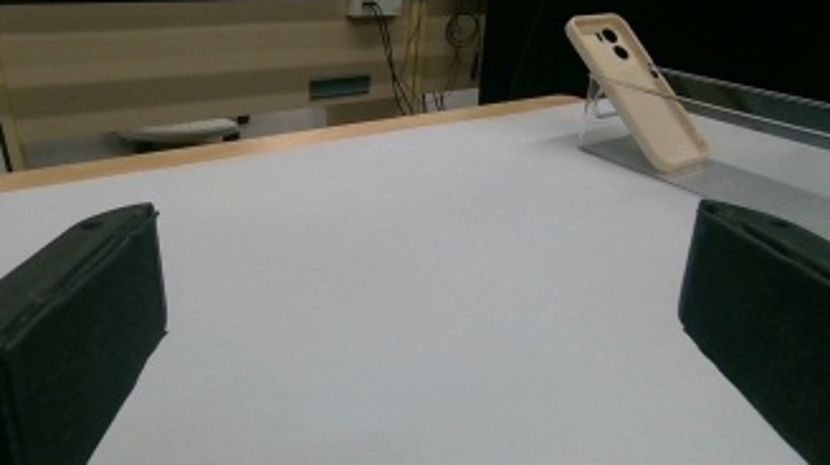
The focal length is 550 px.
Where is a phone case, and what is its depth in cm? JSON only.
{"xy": [671, 145], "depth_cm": 48.1}
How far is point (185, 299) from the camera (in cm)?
28.3
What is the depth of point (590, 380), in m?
0.239
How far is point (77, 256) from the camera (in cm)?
7.2
